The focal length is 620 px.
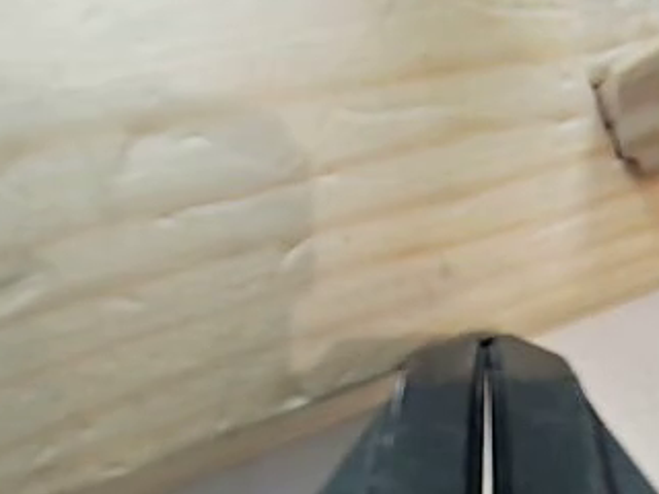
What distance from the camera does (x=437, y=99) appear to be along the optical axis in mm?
104

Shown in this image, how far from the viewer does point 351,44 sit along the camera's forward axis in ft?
0.34

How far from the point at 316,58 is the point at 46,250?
0.05m

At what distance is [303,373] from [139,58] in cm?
4.9

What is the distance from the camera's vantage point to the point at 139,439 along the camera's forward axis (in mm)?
87

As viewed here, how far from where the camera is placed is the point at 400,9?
0.349ft

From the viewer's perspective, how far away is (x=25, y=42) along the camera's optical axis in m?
0.10

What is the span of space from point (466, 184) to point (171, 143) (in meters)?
0.04

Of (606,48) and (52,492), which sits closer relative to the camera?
(52,492)

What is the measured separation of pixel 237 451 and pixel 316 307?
0.02 m

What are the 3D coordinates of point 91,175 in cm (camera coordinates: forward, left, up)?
(9.4, 3.0, 0.9)

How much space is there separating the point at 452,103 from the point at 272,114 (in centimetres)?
2.8

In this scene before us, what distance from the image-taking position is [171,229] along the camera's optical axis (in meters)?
0.09

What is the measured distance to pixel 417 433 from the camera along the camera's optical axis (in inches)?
2.59

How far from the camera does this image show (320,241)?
0.314ft

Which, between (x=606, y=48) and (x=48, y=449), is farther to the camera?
(x=606, y=48)

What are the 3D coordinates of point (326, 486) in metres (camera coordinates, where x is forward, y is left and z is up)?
(0.064, 0.001, -0.025)

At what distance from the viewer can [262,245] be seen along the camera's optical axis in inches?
3.72

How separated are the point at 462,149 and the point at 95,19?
54 millimetres

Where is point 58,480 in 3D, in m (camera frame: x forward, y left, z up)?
(0.086, 0.034, -0.030)

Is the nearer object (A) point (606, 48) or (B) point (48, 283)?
(B) point (48, 283)
